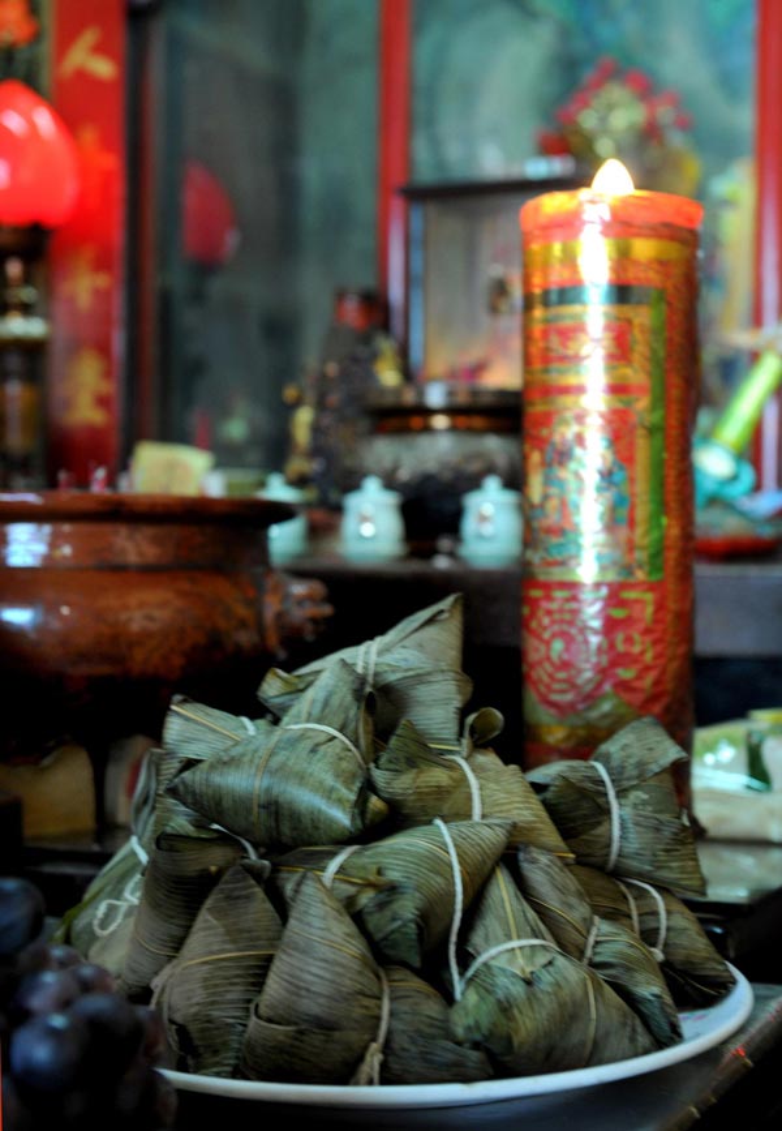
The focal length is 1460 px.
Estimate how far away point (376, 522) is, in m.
2.803
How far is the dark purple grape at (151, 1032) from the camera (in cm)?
60.4
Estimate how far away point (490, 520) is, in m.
2.744
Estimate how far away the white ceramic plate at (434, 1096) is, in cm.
70.6
